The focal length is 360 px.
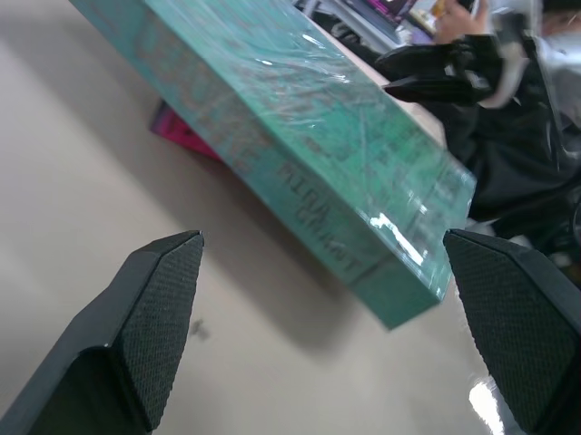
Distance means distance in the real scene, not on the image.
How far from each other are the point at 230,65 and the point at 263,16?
10.1cm

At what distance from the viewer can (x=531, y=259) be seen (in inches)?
2.85

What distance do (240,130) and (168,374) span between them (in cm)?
12.1

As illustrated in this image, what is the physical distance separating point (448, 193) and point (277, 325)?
0.144m

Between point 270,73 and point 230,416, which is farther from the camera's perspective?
point 270,73

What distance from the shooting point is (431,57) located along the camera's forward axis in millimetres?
303

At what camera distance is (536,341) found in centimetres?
6.5

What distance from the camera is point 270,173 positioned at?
0.169 meters

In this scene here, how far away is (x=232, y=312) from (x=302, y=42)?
20.6 centimetres

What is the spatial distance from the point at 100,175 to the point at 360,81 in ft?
0.670

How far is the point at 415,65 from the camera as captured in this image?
31.2cm

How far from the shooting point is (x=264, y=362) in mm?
145

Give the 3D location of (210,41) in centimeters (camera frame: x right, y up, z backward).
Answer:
(-4.0, 9.0, -18.0)

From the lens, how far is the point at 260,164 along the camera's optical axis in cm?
17.0

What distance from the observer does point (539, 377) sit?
0.210 ft

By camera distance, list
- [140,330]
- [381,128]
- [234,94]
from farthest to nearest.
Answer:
[381,128], [234,94], [140,330]

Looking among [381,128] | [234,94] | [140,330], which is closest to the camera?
[140,330]

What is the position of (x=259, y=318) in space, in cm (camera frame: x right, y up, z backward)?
(-1.4, -4.4, -15.8)

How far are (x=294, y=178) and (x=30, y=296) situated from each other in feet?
0.355

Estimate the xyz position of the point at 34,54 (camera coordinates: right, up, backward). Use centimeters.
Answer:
(-12.8, 8.3, -17.7)

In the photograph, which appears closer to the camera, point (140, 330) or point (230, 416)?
point (140, 330)

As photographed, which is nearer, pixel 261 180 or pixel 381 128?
pixel 261 180

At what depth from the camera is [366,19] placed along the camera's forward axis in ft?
3.122
